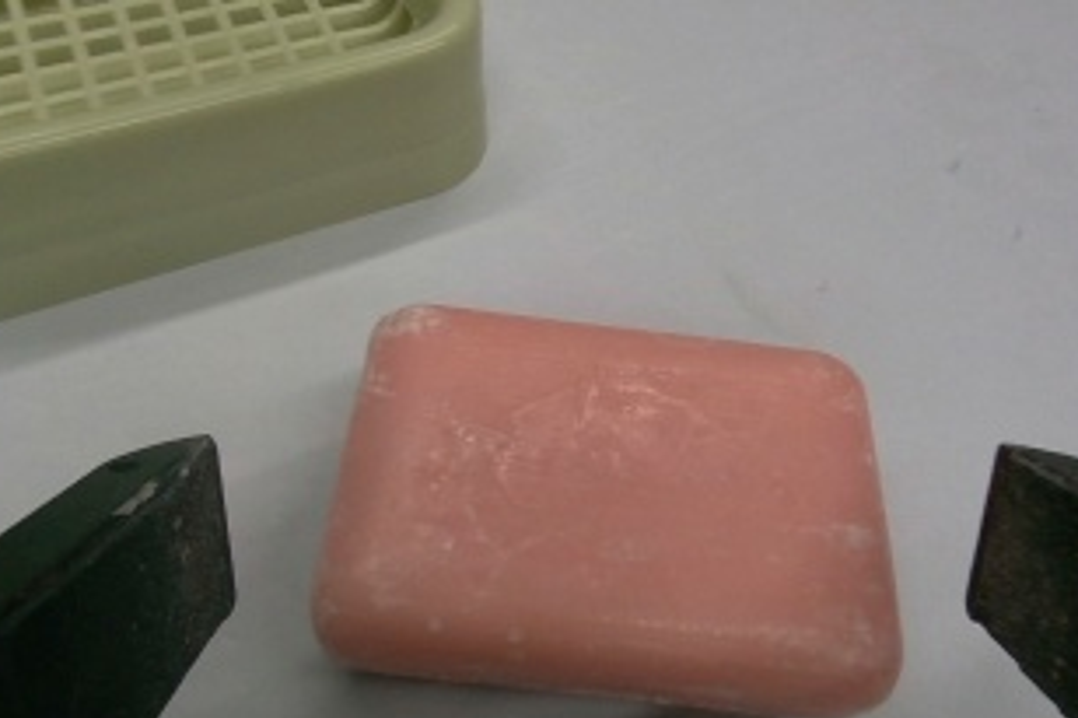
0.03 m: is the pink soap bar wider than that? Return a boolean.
True
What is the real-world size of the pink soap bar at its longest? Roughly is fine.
0.07 m
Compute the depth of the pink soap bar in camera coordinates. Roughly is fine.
0.10 m
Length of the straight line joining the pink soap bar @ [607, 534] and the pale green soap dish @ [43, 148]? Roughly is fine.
0.11 m
